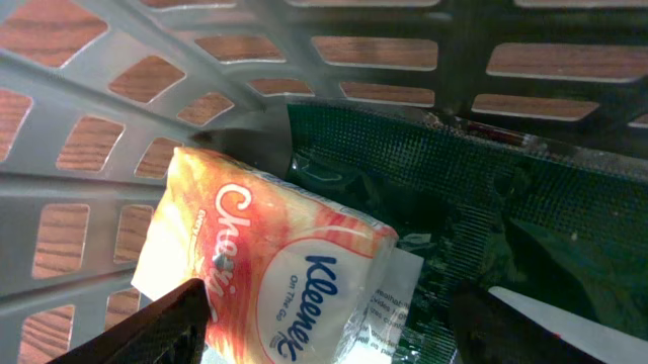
Q1. Robot, how far up or down in your own frame do you need to shift to line up with the packet at (x=287, y=253) (mm)? Roughly is fine. Digits only. Positive means down.
A1. -19

Q2. Which way is the packet at (x=287, y=253) from the fingertips, left or right, and how far (mm)? Roughly is fine. Digits only. Count right as positive.
A2. -9

